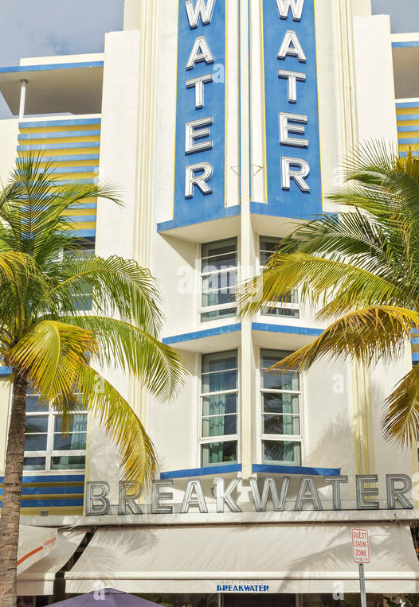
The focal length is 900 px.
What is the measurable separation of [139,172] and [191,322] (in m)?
3.93

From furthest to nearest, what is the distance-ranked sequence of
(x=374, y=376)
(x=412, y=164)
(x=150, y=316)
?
(x=374, y=376), (x=150, y=316), (x=412, y=164)

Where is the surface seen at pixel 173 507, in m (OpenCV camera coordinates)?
(-0.72, 4.09, 18.01)

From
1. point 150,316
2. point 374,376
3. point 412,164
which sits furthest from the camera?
point 374,376

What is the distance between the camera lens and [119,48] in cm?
2337

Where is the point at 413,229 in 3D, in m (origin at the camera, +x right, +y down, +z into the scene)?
(3.06, -1.11, 13.56)

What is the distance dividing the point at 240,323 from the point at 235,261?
8.28 ft

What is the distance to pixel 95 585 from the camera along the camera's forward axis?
16038 millimetres

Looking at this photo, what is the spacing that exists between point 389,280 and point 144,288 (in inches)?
170

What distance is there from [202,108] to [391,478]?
9599mm

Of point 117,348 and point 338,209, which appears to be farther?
point 338,209

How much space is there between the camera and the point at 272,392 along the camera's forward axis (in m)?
20.2

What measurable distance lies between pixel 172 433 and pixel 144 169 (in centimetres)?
645

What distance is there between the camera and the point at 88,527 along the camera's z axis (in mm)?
18410

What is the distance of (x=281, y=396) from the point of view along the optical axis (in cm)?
2025

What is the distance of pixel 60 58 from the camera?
24660 millimetres

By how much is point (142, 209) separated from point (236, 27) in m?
4.90

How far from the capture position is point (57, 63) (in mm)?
24486

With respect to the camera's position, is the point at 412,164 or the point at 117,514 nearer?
the point at 412,164

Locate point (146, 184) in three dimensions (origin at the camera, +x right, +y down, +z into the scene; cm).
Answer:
(-149, -285, 2166)

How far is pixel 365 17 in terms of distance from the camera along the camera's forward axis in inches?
909

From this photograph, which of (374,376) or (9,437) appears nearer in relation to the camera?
(9,437)

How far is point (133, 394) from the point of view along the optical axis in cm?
2005
